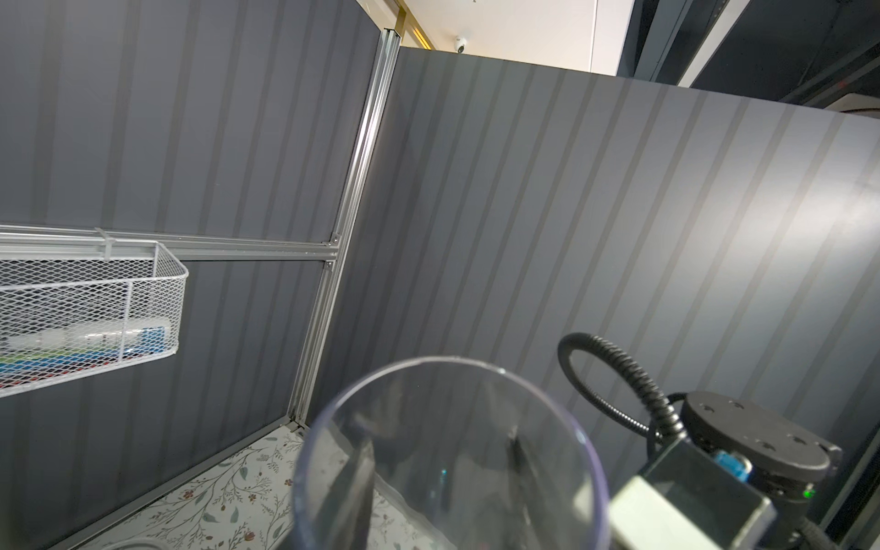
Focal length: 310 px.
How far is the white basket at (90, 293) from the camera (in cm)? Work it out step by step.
Actual size: about 15.9 cm
Opposite edges: (93, 235), (93, 374)
Size in pixels = 374 - 235 = 139 px
Depth = focal length * actual size / size in pixels = 310 * 15.9 / 139 = 35.5 cm
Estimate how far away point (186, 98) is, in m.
0.428
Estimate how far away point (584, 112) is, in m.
0.565
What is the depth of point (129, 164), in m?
0.400
